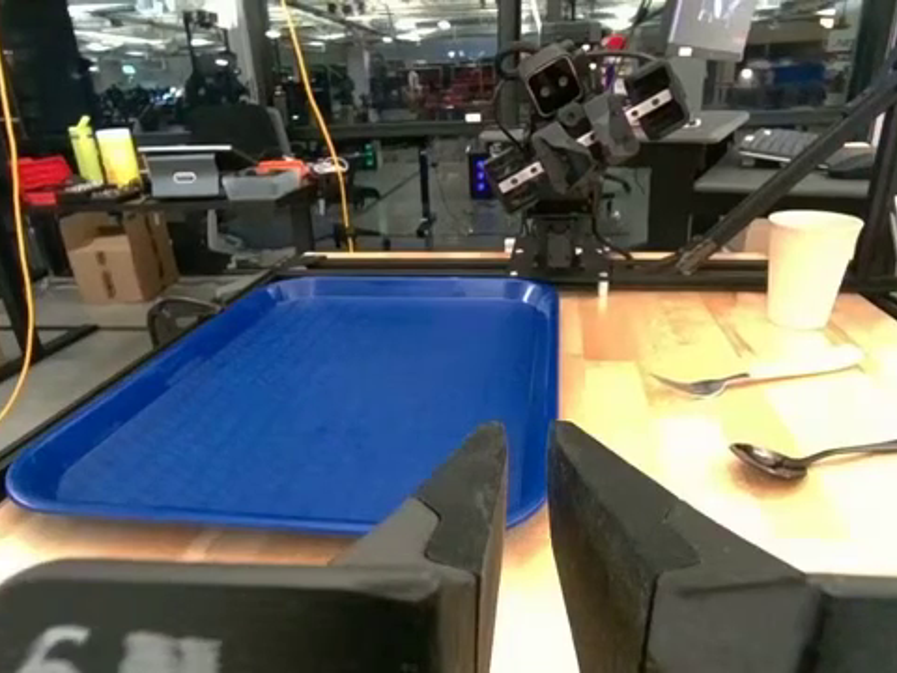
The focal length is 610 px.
Measure longest side of the beige cup at (811, 234).
Answer:
approx. 4.6 inches
In terms of distance to the camera, which is greater: the beige cup at (811, 234) or the spoon at (774, 464)?
Answer:
the beige cup
How far are the beige cup at (811, 234) and the spoon at (774, 464) from each other?
Answer:
approx. 11.9 inches
